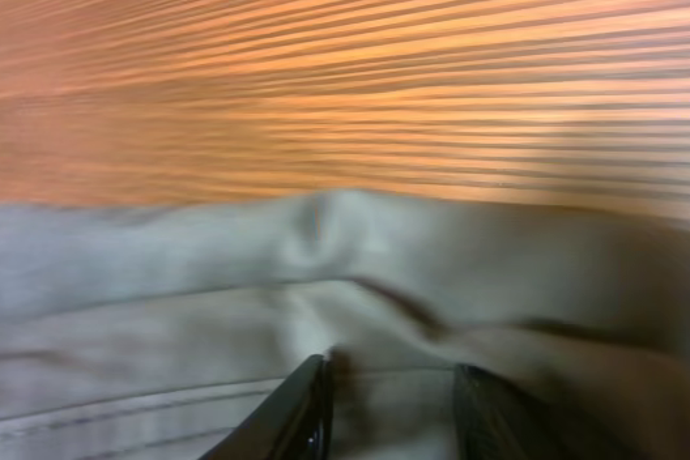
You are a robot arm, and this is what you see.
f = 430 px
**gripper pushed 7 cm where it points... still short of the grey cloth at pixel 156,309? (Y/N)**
N

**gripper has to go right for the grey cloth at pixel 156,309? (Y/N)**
N

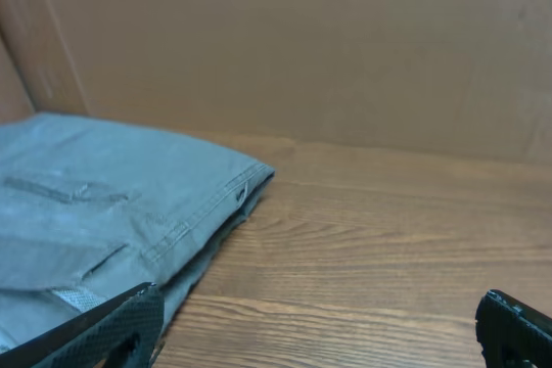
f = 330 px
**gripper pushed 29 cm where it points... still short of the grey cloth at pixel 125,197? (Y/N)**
N

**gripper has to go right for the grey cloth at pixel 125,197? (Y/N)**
N

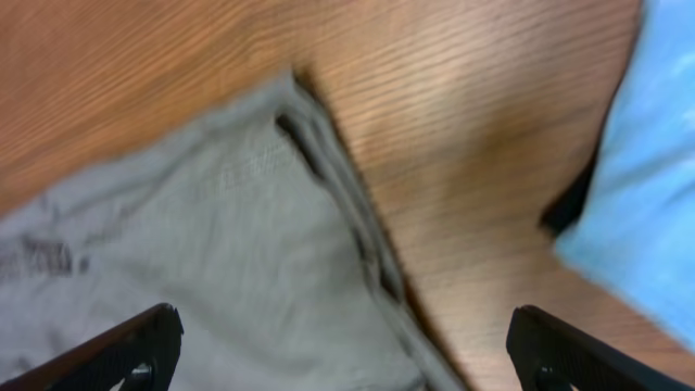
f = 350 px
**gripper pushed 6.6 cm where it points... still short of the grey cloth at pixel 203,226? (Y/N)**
Y

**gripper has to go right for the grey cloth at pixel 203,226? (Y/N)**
N

